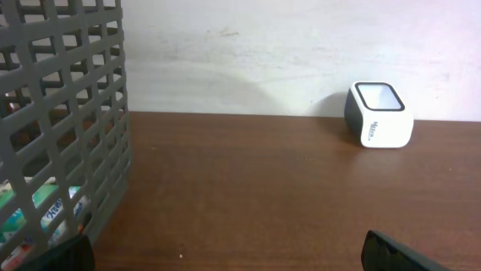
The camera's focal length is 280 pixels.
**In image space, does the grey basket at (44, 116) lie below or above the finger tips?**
above

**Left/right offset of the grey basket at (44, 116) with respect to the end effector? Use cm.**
left: 12.0 centimeters

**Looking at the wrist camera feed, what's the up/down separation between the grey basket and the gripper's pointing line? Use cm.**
up: 1.5 centimeters

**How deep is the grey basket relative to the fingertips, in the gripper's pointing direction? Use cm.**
9.7 centimeters

